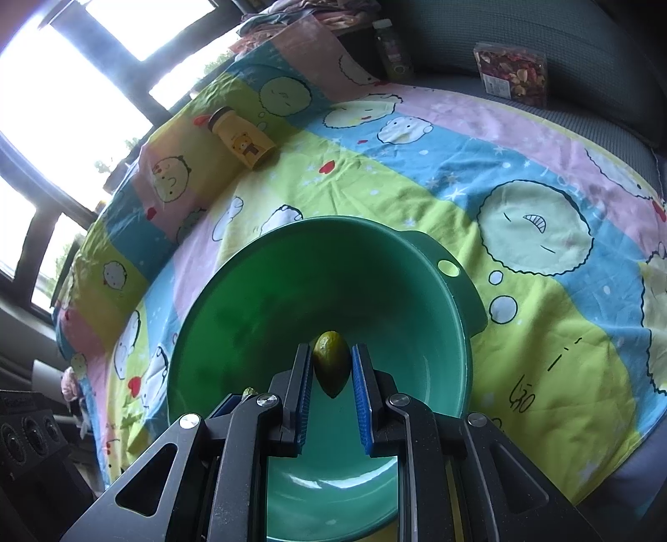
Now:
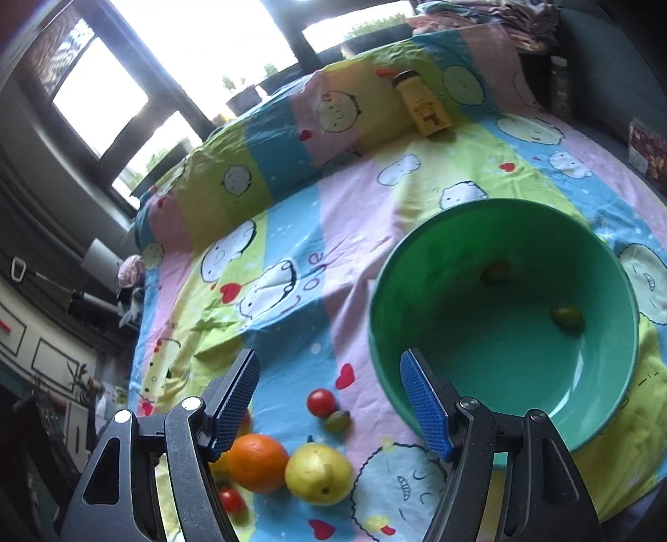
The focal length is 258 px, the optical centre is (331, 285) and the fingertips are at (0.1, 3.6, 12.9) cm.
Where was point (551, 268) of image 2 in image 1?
[364, 280]
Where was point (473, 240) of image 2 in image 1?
[266, 286]
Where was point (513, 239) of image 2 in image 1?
[306, 267]
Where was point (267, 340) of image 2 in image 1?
[160, 425]
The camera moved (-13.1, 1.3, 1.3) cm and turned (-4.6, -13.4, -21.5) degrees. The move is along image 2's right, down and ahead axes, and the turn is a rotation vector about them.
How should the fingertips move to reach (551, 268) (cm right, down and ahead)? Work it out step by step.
Match in image 1: (364, 280)
Lens distortion: too large to triangulate
Depth ≈ 17.0 cm
Right of the camera ≈ 20.0 cm
Down from the camera ≈ -1.6 cm
From the fingertips = (right, down, depth) - fingertips = (20.0, -1.6, 17.0) - (0.1, 3.6, 12.9) = (19.9, -5.2, 4.1) cm
Between the fingers? no
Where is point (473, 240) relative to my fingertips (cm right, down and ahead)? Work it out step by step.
Match in image 1: (266, 286)
Lens distortion: too large to triangulate
Depth ≈ 21.0 cm
Right of the camera ≈ 13.2 cm
Down from the camera ≈ -4.1 cm
From the fingertips = (right, down, depth) - fingertips = (13.2, -4.1, 21.0) - (0.1, 3.6, 12.9) = (13.1, -7.7, 8.1) cm
Between the fingers? no
